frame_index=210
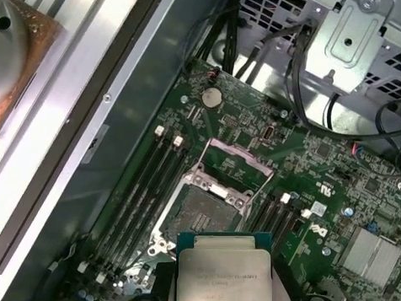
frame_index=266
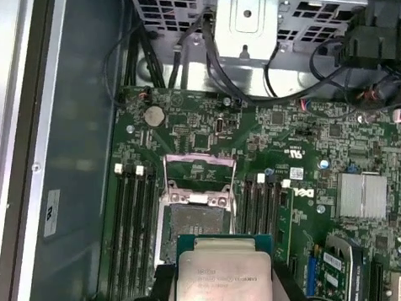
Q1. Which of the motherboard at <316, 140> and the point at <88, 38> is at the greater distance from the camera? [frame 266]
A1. the motherboard at <316, 140>

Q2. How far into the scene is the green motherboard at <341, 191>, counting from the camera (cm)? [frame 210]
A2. 33 cm

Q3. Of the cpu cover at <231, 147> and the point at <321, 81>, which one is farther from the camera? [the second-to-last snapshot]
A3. the cpu cover at <231, 147>

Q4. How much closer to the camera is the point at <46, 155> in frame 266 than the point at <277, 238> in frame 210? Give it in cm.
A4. 14 cm

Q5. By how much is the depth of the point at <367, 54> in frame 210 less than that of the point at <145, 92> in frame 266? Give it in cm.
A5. 7 cm

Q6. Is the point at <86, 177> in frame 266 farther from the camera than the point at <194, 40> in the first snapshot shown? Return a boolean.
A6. false

